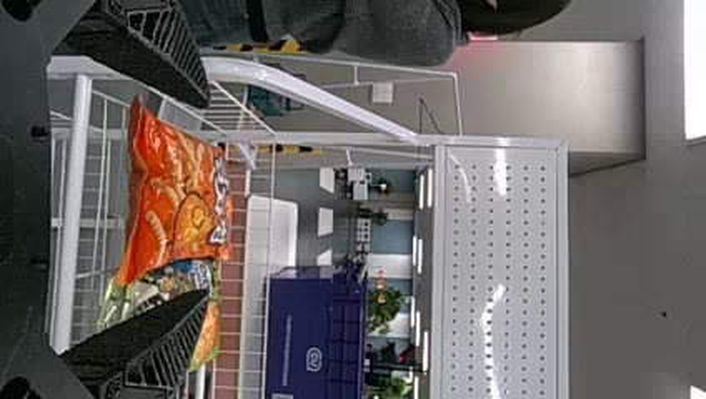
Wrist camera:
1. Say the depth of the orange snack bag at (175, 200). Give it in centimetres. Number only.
35
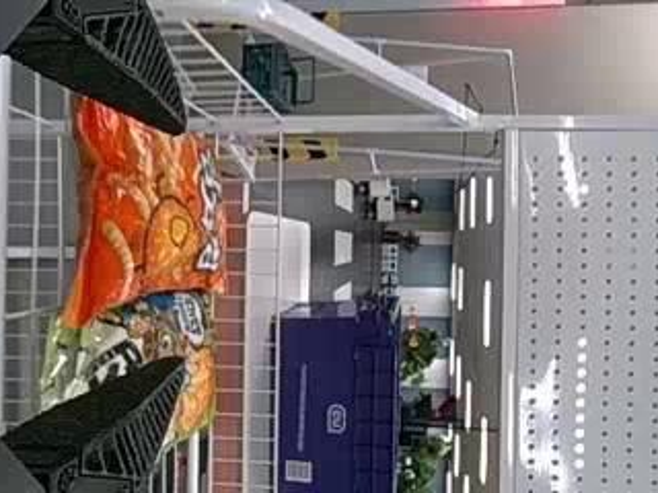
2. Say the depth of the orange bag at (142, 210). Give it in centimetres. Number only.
31
